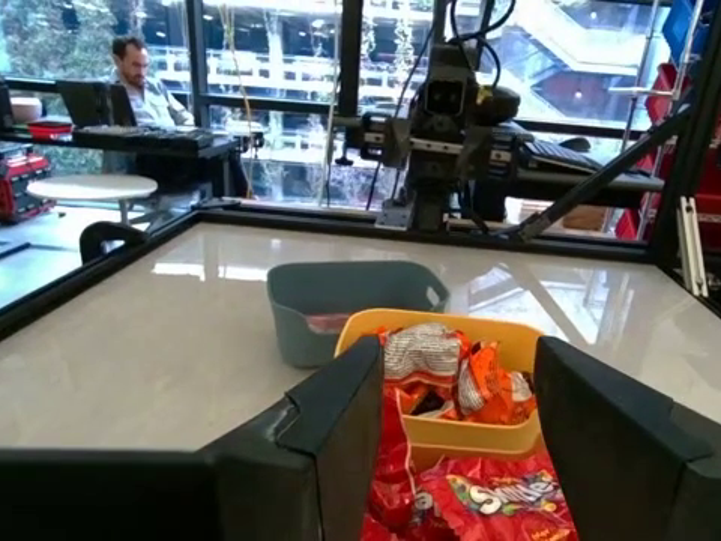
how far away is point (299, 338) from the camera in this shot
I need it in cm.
roughly 40.4 centimetres

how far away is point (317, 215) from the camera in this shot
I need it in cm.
roughly 82.7 centimetres

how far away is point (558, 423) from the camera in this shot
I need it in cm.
roughly 8.6 centimetres

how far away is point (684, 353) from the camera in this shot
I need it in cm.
roughly 45.5 centimetres

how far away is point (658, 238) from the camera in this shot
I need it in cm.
roughly 71.4 centimetres

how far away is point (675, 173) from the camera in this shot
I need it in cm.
roughly 68.7 centimetres

